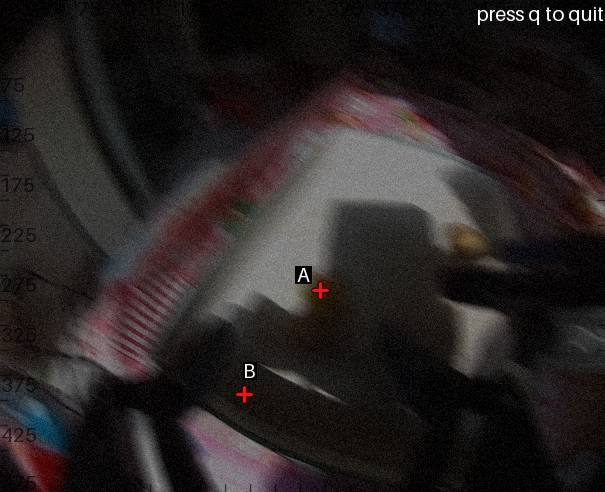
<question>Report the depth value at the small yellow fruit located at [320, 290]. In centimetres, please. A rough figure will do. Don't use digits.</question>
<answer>thirteen centimetres</answer>
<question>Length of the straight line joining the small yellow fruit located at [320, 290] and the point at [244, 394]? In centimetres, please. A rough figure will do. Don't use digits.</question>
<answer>seven centimetres</answer>
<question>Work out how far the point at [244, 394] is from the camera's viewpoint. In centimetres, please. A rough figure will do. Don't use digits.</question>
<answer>eleven centimetres</answer>
